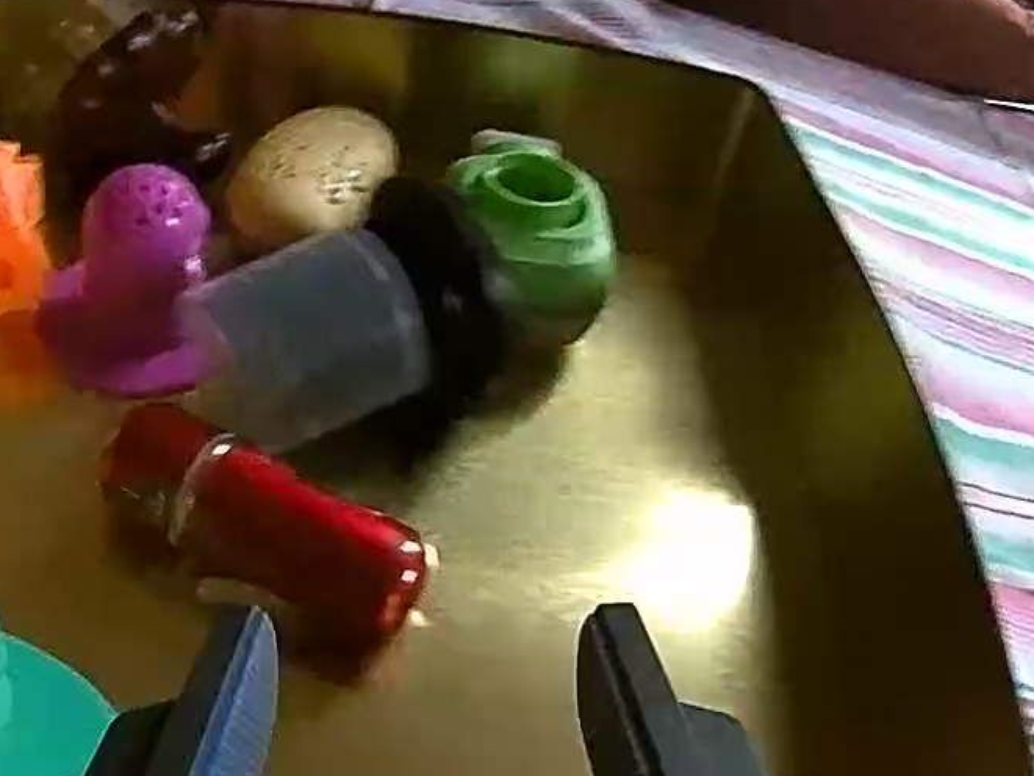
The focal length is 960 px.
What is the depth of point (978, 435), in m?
0.277
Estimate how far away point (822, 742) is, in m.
0.192
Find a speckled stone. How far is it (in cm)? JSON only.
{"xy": [313, 171], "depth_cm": 26.5}
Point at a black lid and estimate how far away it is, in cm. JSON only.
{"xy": [449, 291], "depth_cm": 21.9}
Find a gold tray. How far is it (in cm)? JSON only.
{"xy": [903, 714], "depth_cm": 17.7}
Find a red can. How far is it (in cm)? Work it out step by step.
Location: (274, 523)
Edge pixels: (102, 466), (407, 622)
Apparent size = sqrt((407 - 102)^2 + (622 - 466)^2) = 343 px
Actual size ≈ 7.3 cm
Distance from the camera = focal length * actual size / apparent size = 960 * 7.3 / 343 = 20.4 cm
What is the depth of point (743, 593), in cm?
22.0
